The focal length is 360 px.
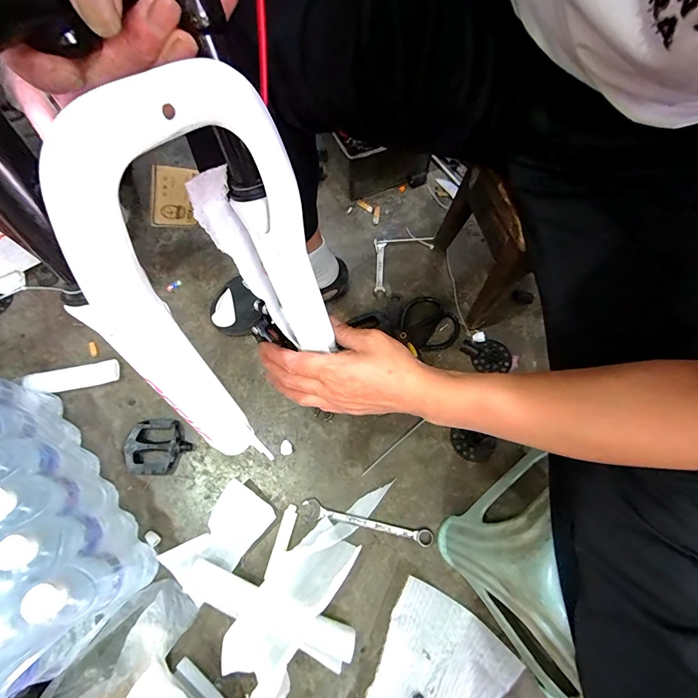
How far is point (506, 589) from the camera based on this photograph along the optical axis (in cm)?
41.2

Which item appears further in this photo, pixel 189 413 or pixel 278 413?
pixel 278 413

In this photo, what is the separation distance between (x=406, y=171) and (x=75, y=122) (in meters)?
0.77

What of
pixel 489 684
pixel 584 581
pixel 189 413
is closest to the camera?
pixel 189 413

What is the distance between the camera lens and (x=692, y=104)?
10.98 inches

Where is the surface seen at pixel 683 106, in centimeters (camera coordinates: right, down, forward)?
(26.4, -19.1, 28.1)

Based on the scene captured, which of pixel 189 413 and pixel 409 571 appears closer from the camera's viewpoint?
pixel 189 413

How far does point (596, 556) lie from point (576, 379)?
0.16 m

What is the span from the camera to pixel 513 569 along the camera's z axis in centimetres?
39.6

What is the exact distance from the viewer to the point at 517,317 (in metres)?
0.71

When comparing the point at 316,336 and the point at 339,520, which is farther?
the point at 339,520

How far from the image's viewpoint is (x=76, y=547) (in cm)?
43.0

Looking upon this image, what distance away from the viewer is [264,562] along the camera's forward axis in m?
0.56

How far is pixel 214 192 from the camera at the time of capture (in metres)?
0.24

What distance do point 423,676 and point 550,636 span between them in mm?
239

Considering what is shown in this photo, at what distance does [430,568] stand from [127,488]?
1.666 feet

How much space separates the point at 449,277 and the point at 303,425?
426 millimetres

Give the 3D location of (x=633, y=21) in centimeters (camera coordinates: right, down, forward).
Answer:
(17.4, -20.0, 21.8)

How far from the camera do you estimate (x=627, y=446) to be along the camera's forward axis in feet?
0.86

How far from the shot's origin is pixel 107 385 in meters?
0.65

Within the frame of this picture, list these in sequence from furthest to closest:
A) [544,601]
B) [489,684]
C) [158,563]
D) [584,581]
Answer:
[158,563] → [489,684] → [544,601] → [584,581]

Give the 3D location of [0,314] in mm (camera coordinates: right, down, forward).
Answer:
(-684, -68, 700)

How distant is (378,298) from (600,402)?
0.49 m
